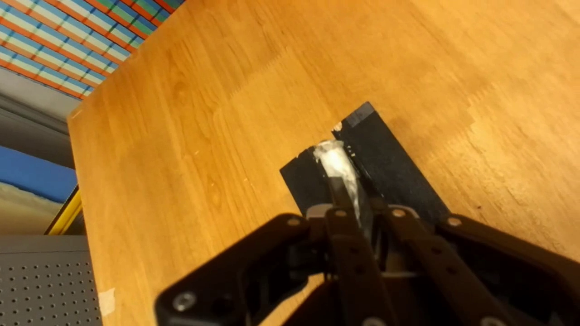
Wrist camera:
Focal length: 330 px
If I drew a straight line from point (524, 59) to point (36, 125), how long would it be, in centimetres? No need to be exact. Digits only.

97

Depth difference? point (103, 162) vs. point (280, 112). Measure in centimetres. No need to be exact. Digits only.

11

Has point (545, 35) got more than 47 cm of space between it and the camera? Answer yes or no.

No.

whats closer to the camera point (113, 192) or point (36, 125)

point (113, 192)

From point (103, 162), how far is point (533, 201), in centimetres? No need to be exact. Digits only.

42

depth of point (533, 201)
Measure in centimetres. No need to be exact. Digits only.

19

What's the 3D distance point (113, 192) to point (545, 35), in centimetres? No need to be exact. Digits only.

41

